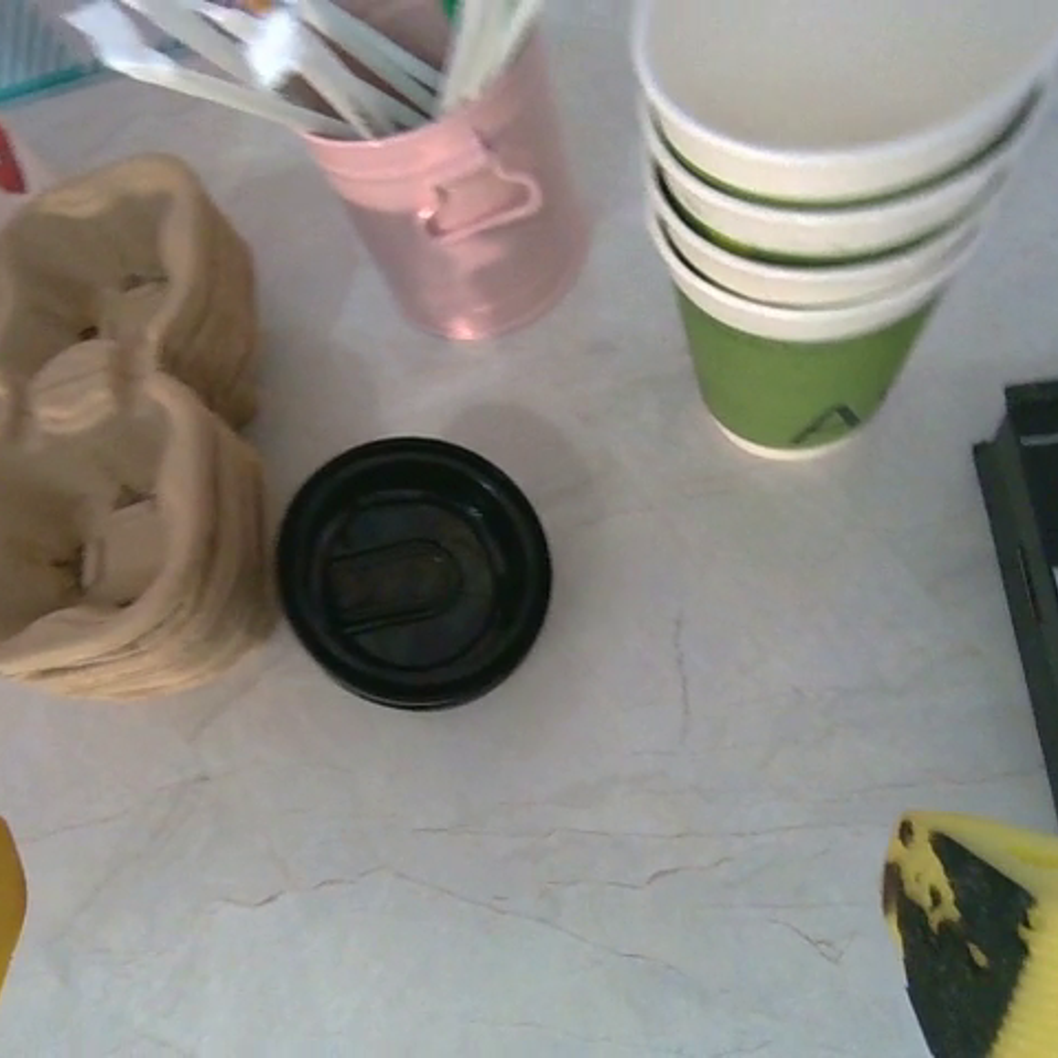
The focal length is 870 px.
Input: how wide the black lid at 411,552 is, in cm?
Output: 9
Input: how far away is the black lid at 411,552 from the pink cup at 463,208
Give it in cm.
Output: 12
